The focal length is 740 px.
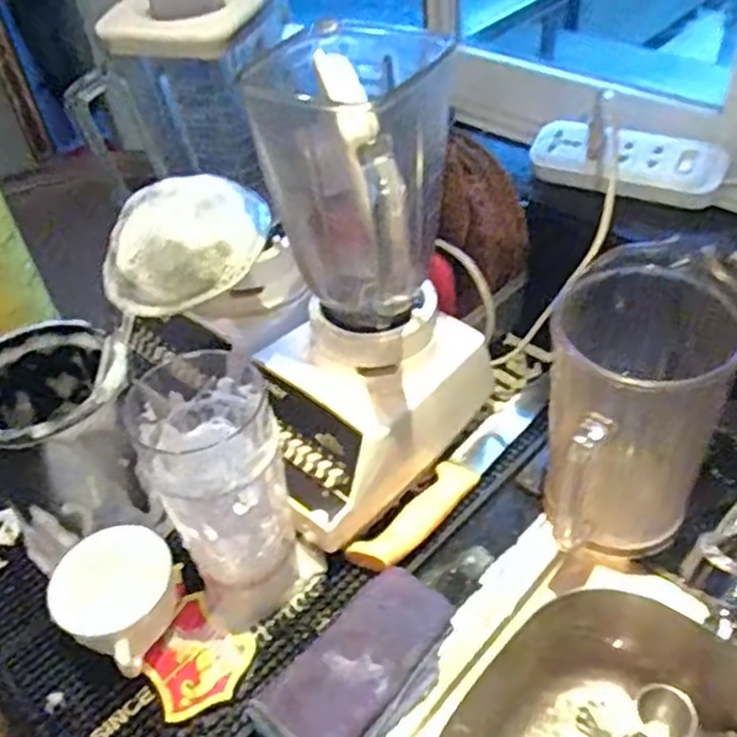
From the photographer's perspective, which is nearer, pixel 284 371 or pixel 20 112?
pixel 284 371

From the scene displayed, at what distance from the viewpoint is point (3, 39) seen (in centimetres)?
123.9

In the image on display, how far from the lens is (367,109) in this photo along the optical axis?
44.4 cm

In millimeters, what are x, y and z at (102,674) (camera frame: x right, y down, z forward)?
(-203, 234, 564)

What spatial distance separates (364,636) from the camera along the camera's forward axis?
54.9 cm

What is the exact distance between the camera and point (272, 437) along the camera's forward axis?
482mm

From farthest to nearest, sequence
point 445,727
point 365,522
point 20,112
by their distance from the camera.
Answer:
point 20,112 → point 365,522 → point 445,727

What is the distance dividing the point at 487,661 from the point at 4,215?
62.5 centimetres

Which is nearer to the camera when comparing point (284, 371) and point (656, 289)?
point (656, 289)

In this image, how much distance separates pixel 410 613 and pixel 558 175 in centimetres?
43.8

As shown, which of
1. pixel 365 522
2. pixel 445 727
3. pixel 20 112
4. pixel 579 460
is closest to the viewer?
pixel 579 460

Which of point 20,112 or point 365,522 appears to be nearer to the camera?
point 365,522

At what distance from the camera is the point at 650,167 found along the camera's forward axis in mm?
678

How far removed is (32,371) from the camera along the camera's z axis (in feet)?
2.011

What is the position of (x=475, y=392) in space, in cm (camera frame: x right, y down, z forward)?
(9.6, 2.1, 66.3)

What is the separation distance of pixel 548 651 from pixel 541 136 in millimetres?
477

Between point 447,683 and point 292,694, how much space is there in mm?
113

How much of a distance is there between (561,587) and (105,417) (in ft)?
1.245

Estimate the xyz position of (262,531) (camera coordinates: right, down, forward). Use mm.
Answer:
(-74, 114, 516)

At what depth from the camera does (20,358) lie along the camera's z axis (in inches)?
23.76

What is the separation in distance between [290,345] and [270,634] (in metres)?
0.239

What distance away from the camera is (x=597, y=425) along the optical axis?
1.612 ft

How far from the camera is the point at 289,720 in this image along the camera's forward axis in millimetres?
514
